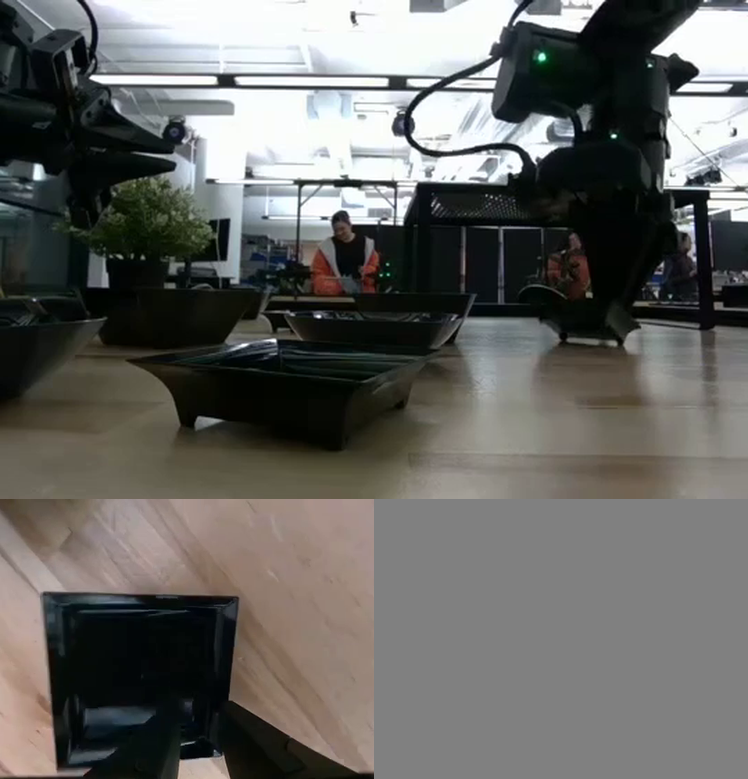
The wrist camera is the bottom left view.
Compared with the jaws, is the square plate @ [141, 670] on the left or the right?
left
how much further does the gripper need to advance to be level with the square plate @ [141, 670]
about 11 mm
